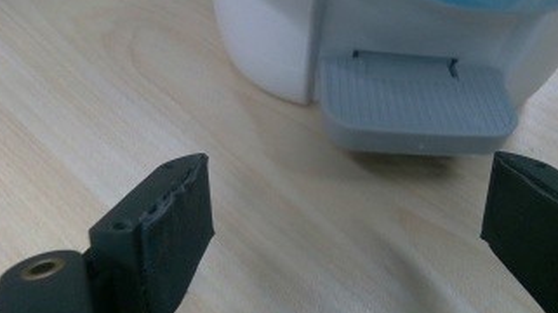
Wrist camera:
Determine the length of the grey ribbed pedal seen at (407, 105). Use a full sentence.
In real life, the grey ribbed pedal seen at (407, 105) is about 6.7cm long.

